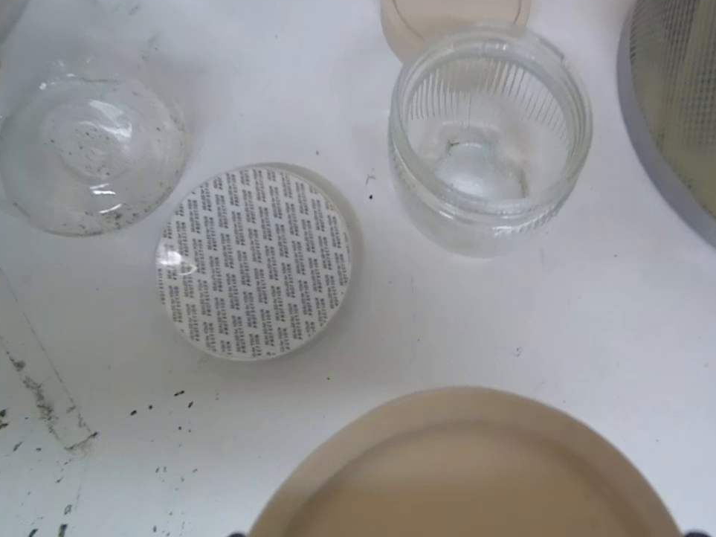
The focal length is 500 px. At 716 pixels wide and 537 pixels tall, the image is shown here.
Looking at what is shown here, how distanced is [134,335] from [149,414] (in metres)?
0.033

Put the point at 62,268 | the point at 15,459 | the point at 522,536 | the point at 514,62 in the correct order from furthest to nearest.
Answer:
the point at 62,268
the point at 15,459
the point at 514,62
the point at 522,536

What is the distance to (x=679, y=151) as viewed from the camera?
8.45 inches

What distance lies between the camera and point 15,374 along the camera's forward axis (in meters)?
0.241

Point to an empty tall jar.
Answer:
(92, 152)

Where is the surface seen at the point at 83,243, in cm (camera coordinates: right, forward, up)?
(-11.6, 25.5, 1.0)

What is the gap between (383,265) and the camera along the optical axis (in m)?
0.239

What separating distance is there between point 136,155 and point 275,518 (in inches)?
8.44

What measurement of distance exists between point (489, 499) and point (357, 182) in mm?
191

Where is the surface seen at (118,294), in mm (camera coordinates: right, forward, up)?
(-100, 247, -11)

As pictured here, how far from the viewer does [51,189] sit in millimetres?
242

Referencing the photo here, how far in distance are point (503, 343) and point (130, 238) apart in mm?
175

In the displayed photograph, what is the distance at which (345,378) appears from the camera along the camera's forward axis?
22.7cm

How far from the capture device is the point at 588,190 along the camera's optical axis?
0.242m

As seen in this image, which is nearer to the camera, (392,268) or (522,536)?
(522,536)

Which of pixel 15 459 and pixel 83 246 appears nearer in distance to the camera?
pixel 15 459

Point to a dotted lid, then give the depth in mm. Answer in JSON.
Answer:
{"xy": [258, 265], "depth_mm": 237}

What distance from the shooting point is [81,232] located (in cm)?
25.6

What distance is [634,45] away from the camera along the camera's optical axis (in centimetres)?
23.8

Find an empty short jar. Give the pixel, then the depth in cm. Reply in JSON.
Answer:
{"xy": [490, 143], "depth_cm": 25.2}
